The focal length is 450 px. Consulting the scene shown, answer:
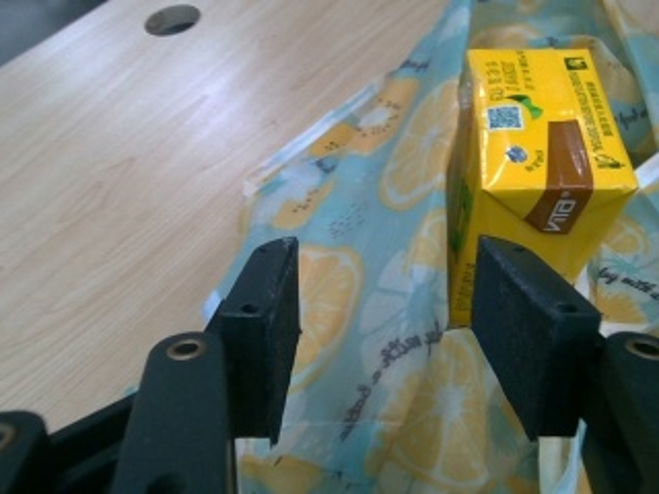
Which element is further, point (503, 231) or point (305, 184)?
point (305, 184)

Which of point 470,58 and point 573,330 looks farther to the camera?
point 470,58

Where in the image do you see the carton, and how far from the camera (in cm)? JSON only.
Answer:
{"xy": [532, 163], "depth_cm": 12.0}

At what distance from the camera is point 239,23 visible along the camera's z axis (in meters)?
0.377

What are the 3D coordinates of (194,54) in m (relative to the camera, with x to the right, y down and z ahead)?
(-0.107, -0.154, 0.358)

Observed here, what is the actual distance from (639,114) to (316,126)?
166 millimetres

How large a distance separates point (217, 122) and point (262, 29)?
0.113 meters

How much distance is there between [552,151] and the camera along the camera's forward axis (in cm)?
12.1

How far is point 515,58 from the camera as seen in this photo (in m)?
0.144

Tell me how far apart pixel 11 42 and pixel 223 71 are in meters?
1.605

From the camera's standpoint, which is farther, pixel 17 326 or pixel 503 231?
pixel 17 326

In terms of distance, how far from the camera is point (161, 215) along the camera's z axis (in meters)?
0.267

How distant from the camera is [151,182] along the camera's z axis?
0.283m

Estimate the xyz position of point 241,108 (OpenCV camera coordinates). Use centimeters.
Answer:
(-6.1, -9.8, 31.5)

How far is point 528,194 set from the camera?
0.387 feet

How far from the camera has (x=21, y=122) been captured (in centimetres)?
33.3

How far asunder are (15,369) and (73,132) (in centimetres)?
17.4

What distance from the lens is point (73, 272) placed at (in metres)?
0.251
